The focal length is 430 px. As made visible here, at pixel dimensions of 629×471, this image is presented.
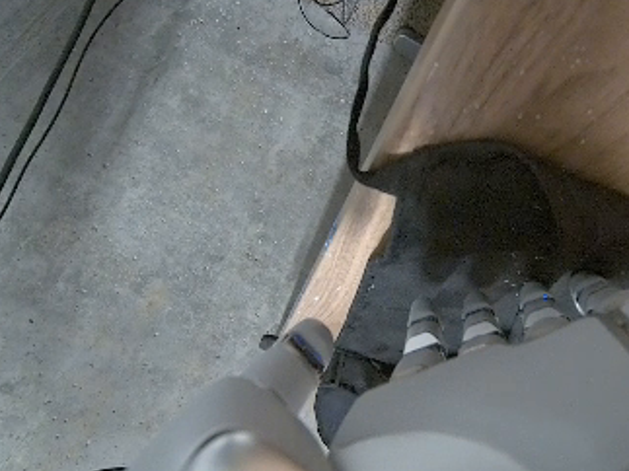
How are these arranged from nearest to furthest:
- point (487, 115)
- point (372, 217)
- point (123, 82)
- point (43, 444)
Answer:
point (487, 115) < point (372, 217) < point (43, 444) < point (123, 82)

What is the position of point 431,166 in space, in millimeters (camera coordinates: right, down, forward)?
(37, -20, 129)

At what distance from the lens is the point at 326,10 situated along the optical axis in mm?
1138

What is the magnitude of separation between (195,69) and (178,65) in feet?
0.110

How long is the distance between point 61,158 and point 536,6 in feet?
3.117

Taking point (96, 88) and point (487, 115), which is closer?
point (487, 115)

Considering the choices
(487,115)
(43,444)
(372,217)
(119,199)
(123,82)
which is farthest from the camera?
(123,82)

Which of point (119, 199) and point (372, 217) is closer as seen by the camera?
point (372, 217)

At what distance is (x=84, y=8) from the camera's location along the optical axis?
3.341 ft

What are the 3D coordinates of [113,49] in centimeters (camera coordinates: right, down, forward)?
(-38.6, -34.6, 100.0)

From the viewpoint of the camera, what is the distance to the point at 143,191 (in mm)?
906

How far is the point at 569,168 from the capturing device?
0.390ft

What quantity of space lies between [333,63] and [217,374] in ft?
2.311

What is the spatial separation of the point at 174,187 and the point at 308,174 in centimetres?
26.0

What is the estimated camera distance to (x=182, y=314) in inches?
33.05

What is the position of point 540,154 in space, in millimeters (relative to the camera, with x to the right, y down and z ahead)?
(70, -23, 122)

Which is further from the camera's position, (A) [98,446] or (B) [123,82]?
(B) [123,82]

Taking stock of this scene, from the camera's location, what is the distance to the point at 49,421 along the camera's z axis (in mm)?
762

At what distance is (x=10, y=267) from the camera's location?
83.2 centimetres

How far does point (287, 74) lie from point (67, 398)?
712mm

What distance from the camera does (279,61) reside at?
1.061 metres

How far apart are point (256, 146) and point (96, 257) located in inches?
13.63

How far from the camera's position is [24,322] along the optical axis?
2.646ft
